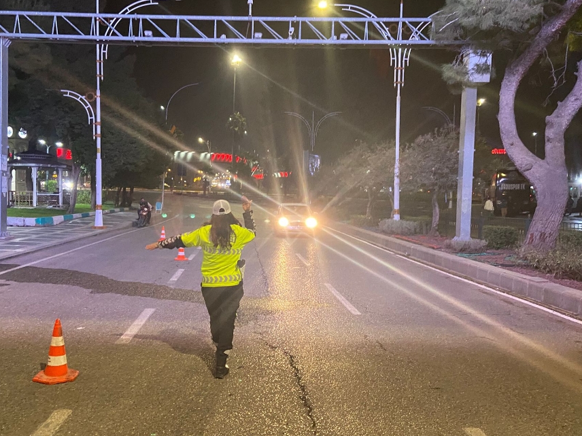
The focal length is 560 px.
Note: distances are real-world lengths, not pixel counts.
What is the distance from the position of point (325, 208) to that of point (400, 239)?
25.1 m

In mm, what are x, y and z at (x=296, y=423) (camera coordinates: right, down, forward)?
(40, 1652, 4464)

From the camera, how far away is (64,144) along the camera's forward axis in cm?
3999

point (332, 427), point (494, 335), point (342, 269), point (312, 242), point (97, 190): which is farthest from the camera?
point (97, 190)

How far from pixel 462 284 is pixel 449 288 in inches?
32.8

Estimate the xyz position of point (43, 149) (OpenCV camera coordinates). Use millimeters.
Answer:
(-24997, -6961, 55177)

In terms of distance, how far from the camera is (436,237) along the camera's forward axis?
75.8 feet

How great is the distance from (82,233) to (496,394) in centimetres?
2082

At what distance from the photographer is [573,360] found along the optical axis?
21.6 ft

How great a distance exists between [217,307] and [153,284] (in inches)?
234

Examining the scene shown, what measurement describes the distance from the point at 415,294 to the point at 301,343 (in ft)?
14.7

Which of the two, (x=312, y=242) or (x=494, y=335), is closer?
(x=494, y=335)

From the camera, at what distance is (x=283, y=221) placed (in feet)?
77.1

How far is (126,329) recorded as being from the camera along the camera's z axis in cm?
739

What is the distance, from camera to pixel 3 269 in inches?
508

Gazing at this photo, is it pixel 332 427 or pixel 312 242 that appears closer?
pixel 332 427

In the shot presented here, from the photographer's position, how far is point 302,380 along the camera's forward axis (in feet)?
18.1

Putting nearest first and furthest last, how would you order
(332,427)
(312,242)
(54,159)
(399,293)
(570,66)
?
1. (332,427)
2. (399,293)
3. (570,66)
4. (312,242)
5. (54,159)

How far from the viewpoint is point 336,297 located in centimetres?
1014

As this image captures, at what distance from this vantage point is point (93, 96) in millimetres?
28223

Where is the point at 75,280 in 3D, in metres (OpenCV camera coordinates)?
(-4.53, 1.32, 11.50)

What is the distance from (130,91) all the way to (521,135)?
40259 mm

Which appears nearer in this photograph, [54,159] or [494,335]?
[494,335]
